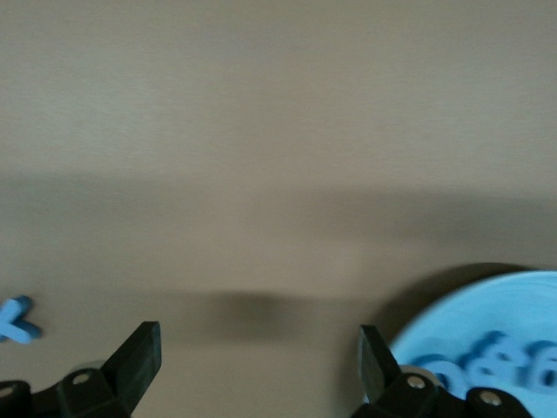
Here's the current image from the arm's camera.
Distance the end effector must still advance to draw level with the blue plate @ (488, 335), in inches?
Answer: About 1.7 in
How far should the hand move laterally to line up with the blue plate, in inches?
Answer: 5.5 in right
